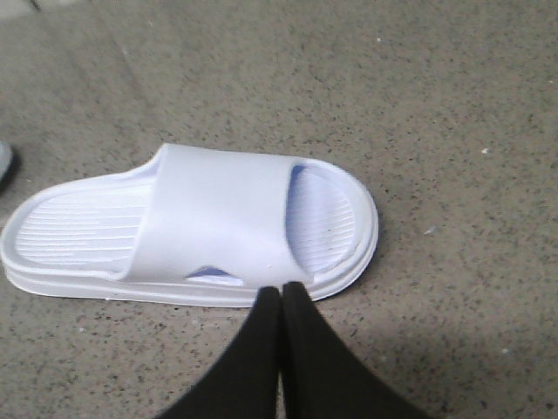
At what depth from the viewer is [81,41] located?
0.47 metres

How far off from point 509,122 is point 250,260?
197 millimetres

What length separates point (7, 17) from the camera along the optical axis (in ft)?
1.79

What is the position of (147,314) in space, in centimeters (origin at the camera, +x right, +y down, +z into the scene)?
(-8.1, 6.8, 25.7)

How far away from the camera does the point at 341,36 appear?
37.8 cm

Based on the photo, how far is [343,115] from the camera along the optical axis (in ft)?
1.05

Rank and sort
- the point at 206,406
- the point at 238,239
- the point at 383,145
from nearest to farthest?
1. the point at 206,406
2. the point at 238,239
3. the point at 383,145

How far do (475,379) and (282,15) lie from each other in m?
0.35

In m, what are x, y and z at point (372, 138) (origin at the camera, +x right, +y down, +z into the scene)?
(0.064, -0.044, 0.301)

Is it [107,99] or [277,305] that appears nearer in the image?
[277,305]

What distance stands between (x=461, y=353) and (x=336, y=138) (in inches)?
6.38

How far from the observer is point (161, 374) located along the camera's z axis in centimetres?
23.4

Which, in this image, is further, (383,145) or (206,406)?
(383,145)

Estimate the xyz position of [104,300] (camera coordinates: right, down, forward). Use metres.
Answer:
(-0.111, 0.063, 0.269)

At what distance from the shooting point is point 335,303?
23.7 centimetres

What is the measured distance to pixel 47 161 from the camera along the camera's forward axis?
358 millimetres

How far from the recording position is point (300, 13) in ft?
1.35

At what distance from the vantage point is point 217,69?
386 mm

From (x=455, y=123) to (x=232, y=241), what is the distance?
0.18 m

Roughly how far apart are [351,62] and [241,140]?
0.12 metres

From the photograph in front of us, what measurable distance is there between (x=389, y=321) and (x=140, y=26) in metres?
0.40

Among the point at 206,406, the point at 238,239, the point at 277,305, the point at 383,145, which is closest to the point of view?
the point at 206,406

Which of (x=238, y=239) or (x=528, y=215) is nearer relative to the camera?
(x=238, y=239)
